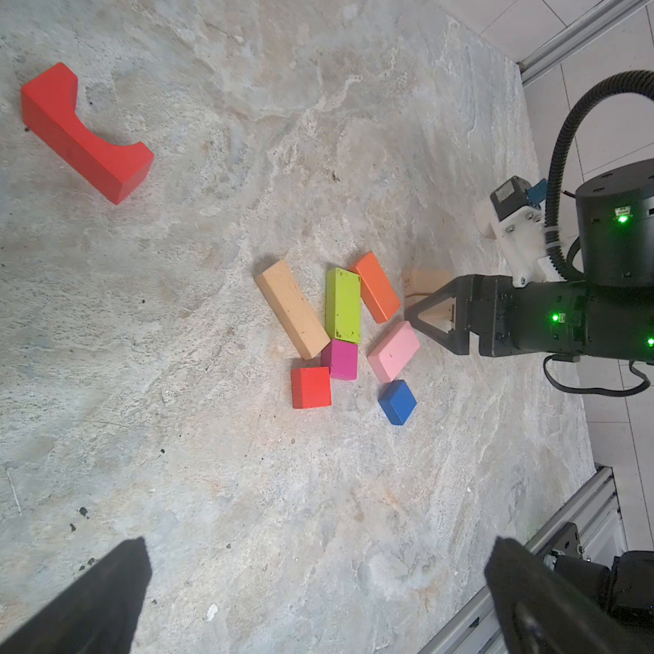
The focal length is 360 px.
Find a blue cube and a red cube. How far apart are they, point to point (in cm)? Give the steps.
Blue cube: pixel (397, 398), depth ≈ 35.0 cm
Red cube: pixel (310, 379), depth ≈ 29.3 cm
Difference across the image ≈ 8.5 cm
Depth difference = 35.0 − 29.3 = 5.7 cm
Total distance = √(difference across the image² + depth difference²) = √(8.5² + 5.7²) = 10.2 cm
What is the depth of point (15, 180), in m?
0.21
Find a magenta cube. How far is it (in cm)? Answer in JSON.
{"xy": [342, 352], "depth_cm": 31.6}
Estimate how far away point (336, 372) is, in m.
0.31
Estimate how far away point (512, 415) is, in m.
0.51
